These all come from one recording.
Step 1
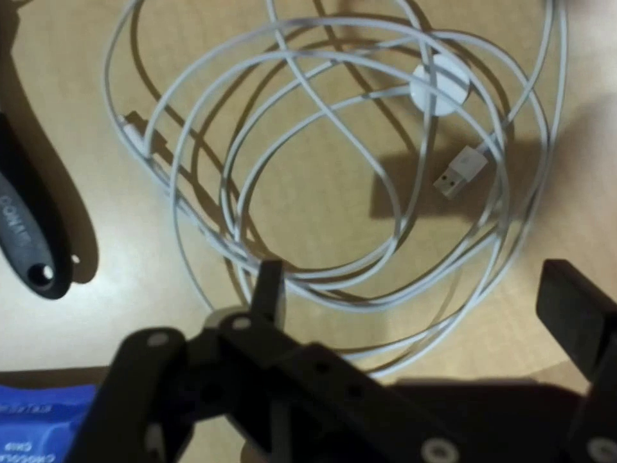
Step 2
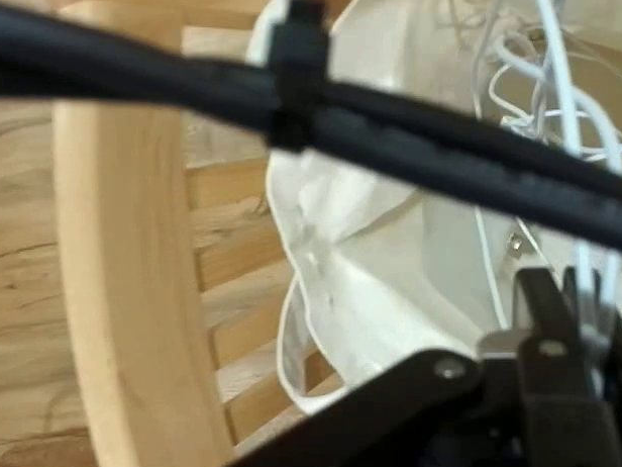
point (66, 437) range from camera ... 1.693 metres.
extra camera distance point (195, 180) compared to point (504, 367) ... 0.296 metres.
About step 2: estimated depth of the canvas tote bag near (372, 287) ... 0.501 metres.
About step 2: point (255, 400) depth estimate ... 0.459 metres.
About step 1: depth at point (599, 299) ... 0.128 metres.
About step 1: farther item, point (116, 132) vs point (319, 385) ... Point (116, 132).
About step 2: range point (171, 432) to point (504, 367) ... 0.302 metres.
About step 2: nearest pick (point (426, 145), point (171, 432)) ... Point (426, 145).
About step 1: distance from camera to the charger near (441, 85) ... 0.227 metres.
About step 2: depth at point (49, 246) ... 1.615 metres.
